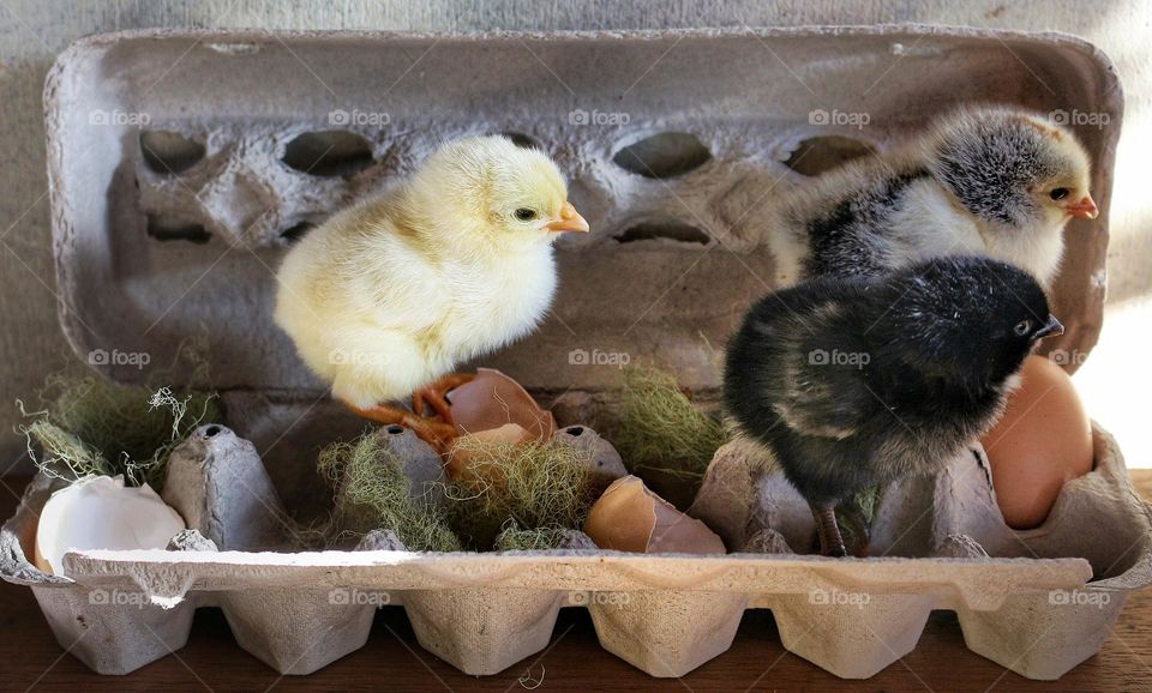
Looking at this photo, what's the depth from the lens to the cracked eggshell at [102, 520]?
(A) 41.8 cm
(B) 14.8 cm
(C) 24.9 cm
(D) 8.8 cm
A
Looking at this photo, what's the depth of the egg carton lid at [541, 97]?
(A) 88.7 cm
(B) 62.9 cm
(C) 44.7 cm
C
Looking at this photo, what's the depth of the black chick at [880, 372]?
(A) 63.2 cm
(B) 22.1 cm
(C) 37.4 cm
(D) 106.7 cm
C
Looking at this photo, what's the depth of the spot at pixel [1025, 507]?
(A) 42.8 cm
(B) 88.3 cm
A
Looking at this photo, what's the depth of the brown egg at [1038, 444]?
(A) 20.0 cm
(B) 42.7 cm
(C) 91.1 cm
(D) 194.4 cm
B
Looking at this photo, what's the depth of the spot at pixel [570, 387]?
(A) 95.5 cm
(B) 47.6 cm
B
